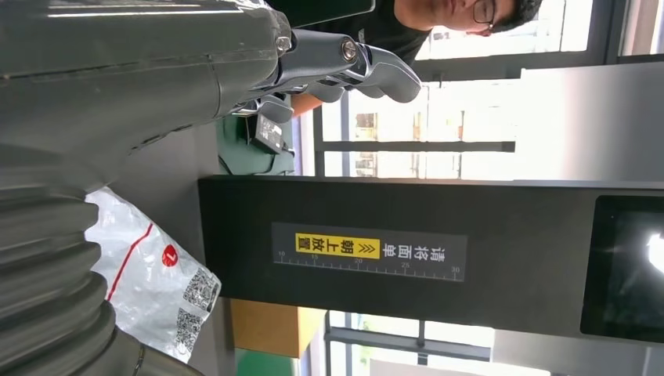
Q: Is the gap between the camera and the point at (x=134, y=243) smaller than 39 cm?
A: yep
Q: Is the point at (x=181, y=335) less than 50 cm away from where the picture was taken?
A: yep
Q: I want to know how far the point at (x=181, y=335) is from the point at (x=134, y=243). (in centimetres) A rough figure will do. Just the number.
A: 10
